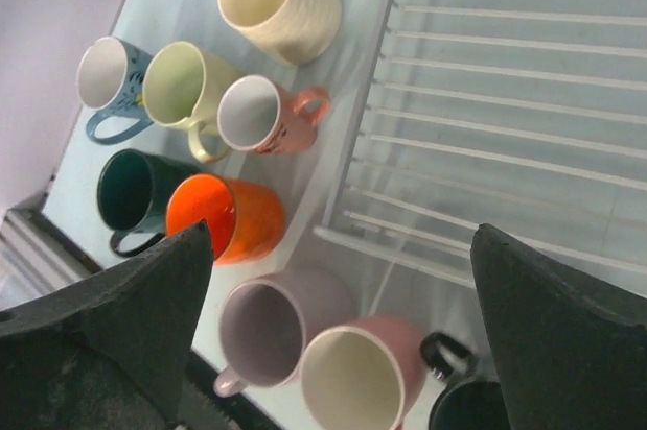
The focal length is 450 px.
[request] If this photo were mirrored by mistake, on which side of the cream ceramic mug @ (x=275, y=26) would the blue cup @ (x=115, y=61) appear, left or right?
[reply] right
[request] If paper is unrolled rightward across the image from beyond both, which of the blue cup @ (x=115, y=61) or the cream ceramic mug vanishes under it second?
[reply] the cream ceramic mug
[request] Should the camera swing left or right to bring the rack @ (x=571, y=102) toward the centre of the view?
[reply] right
